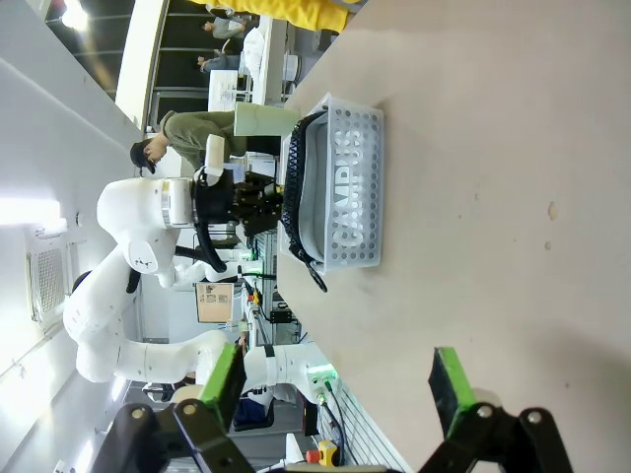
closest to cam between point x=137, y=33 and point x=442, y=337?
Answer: point x=442, y=337
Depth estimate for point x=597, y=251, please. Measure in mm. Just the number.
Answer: 157
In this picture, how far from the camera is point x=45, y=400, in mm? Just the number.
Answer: 1953
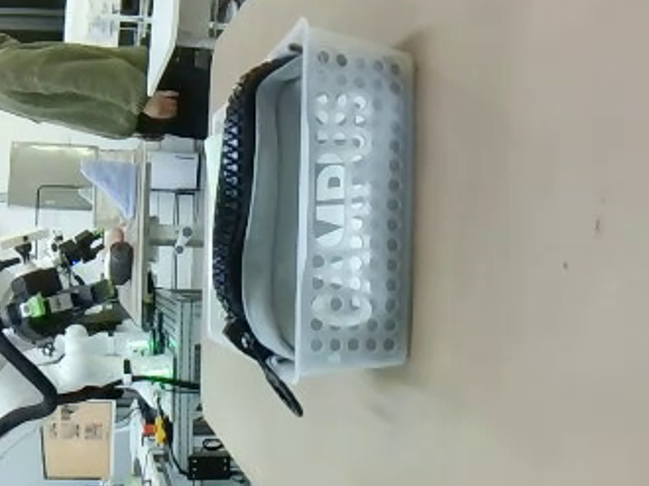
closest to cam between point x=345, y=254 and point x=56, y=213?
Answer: point x=345, y=254
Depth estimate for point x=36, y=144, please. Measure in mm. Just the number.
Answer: 4682
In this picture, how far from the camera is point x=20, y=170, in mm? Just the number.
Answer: 4662
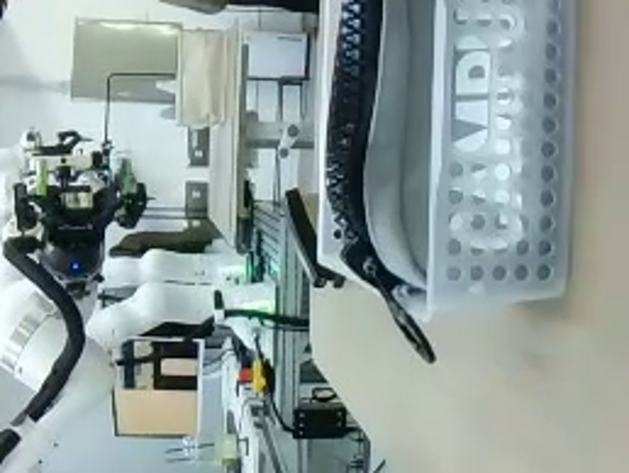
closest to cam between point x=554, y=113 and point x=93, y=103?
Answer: point x=554, y=113
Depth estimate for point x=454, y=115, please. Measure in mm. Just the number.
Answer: 412
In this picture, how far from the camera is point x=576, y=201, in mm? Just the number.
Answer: 417
